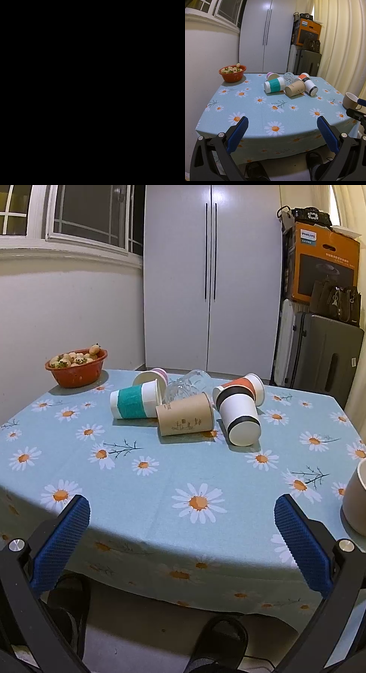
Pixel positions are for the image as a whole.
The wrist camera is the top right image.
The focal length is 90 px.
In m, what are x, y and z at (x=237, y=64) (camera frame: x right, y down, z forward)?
(-0.263, -0.180, 0.537)

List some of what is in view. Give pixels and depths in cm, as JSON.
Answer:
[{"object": "teal-sleeved cup", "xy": [274, 85], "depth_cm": 39.6}, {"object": "blue daisy tablecloth", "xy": [260, 110], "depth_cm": 31.4}, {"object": "beige mug", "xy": [350, 101], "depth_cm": 30.2}, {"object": "brown cup", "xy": [295, 88], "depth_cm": 38.6}]

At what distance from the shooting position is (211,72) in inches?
26.05

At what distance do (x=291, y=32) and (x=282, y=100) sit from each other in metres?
1.600

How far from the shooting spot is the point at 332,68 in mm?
1039

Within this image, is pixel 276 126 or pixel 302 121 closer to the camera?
pixel 276 126

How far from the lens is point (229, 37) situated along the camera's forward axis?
954 mm

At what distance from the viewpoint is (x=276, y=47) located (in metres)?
1.534

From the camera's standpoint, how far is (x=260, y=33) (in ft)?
4.453

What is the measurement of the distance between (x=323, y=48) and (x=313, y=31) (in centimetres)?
37.2

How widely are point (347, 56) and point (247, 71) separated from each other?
175.6 cm

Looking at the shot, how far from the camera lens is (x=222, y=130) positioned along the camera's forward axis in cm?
20.8

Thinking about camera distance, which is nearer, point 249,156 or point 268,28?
point 249,156

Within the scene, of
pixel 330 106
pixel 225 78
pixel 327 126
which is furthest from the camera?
pixel 225 78

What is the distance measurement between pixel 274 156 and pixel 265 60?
1621 mm

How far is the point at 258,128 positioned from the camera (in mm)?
242

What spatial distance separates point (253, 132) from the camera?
227 mm

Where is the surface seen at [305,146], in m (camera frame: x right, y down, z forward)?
(0.128, 0.253, 0.311)
